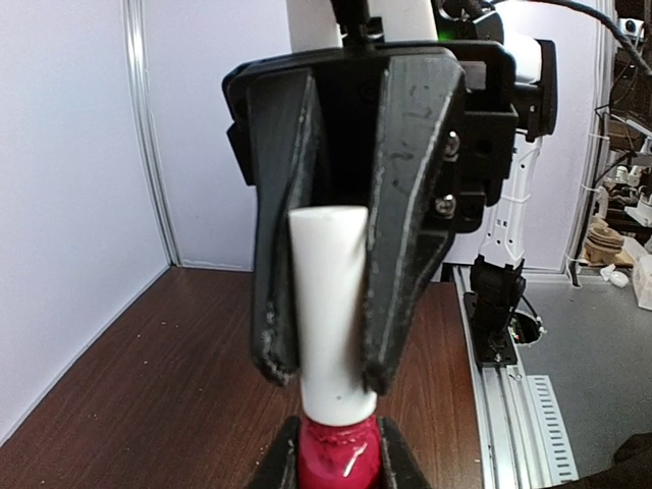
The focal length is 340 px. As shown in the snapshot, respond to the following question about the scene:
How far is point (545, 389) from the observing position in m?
0.423

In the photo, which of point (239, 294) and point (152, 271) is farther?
point (152, 271)

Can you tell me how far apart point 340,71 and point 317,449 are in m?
0.097

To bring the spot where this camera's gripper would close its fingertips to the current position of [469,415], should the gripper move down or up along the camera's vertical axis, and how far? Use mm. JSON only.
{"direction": "down", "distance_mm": 166}

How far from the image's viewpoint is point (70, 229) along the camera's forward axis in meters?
0.543

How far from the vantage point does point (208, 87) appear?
26.23 inches

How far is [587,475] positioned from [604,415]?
11.5 centimetres

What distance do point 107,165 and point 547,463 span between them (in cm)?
95.1

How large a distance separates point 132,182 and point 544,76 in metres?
0.842

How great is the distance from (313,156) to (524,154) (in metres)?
0.407

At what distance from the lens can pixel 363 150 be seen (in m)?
0.100

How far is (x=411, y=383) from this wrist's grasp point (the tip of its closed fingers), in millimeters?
422

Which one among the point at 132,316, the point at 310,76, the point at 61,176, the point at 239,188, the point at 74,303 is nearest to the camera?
the point at 310,76

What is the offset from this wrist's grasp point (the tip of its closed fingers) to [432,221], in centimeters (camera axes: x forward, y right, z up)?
(1.2, 3.0, 6.3)

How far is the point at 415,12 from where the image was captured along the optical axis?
92 millimetres

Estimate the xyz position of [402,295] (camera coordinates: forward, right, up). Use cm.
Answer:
(5.8, 1.2, -0.7)

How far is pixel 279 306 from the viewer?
0.061m

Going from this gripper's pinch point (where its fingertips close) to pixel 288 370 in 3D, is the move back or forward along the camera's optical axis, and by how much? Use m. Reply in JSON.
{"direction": "back", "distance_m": 0.030}

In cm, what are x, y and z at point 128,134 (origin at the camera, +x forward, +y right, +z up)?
(68.9, -49.5, 28.8)

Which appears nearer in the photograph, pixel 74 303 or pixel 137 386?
pixel 137 386

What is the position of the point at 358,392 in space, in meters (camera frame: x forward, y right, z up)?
(0.065, 0.005, -0.028)

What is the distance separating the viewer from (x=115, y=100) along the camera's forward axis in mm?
627

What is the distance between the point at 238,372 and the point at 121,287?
0.404 meters

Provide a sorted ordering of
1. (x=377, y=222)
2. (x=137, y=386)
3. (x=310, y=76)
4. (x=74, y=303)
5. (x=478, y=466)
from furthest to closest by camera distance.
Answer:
(x=74, y=303) → (x=137, y=386) → (x=478, y=466) → (x=310, y=76) → (x=377, y=222)

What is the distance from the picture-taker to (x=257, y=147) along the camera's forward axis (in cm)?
8.1

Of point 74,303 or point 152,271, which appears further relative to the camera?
point 152,271

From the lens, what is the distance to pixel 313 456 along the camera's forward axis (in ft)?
0.226
